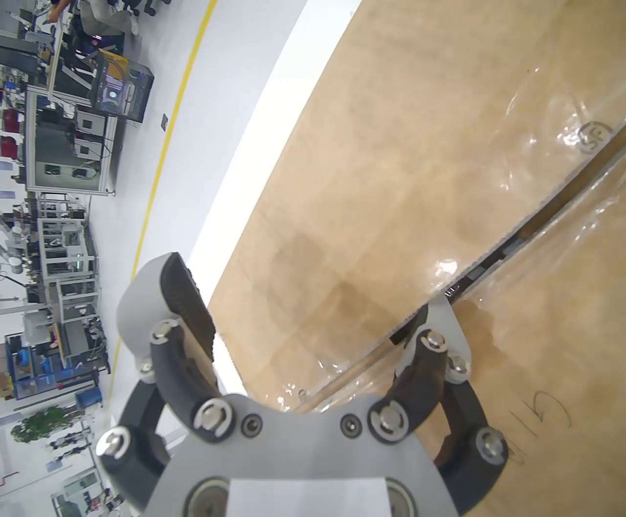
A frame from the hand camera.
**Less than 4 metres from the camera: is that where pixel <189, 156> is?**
yes

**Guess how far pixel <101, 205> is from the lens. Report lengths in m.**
That's 3.23 metres.

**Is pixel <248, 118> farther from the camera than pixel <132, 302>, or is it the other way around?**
My answer is pixel <248, 118>.

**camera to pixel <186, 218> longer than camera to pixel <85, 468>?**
no

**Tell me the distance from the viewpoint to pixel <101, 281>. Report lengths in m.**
It's roughly 3.67 metres from the lens.

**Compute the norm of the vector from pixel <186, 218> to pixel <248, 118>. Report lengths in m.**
Around 0.91 metres, point to point.

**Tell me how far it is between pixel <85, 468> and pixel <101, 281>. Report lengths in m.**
4.43 metres or so.

